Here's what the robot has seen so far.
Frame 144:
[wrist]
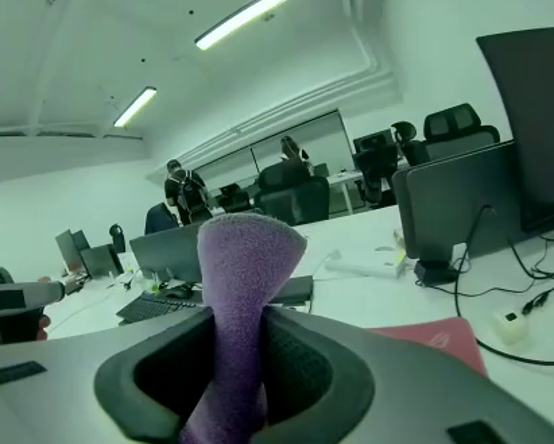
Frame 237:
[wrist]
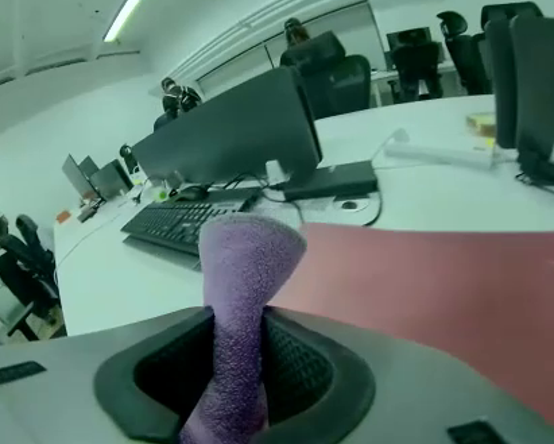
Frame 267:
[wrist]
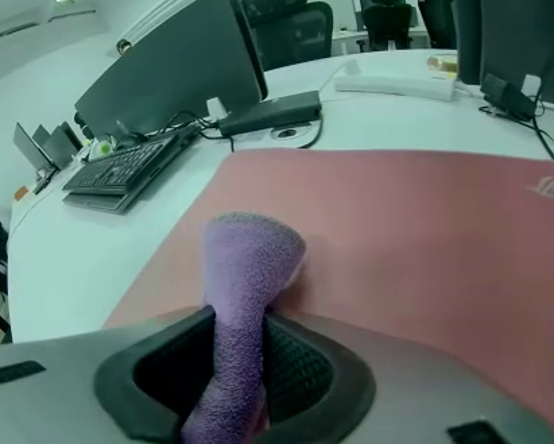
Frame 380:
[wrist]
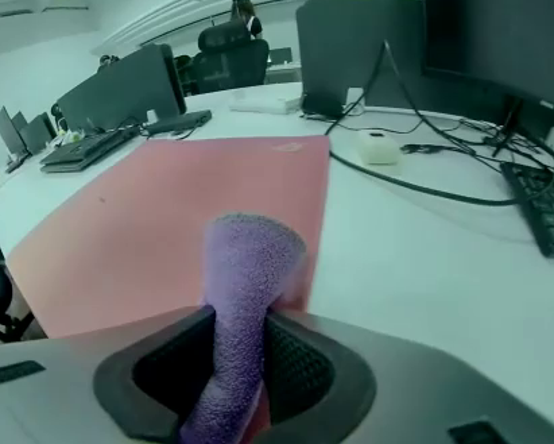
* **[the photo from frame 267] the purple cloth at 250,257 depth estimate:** 0.098 m
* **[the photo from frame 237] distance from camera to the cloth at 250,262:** 0.099 m
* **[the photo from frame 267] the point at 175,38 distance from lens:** 0.289 m
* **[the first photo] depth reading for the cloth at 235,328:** 0.094 m
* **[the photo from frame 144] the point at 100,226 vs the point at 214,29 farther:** the point at 100,226
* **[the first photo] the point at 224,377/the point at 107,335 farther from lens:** the point at 224,377
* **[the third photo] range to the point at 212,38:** 0.286 m
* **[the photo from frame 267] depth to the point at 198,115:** 0.436 m
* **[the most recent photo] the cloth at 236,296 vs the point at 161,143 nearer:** the cloth at 236,296
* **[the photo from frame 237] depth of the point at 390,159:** 0.430 m
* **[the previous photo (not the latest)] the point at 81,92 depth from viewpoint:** 2.181 m
